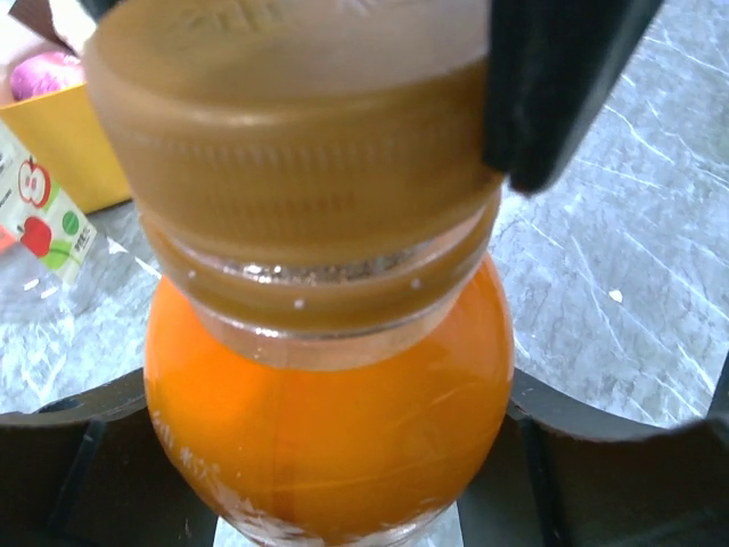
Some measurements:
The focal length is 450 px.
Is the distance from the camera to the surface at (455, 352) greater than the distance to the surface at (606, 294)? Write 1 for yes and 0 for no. 0
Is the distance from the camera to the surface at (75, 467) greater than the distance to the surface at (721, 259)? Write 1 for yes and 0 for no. 0
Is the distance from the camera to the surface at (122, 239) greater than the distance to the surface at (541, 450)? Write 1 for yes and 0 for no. 1
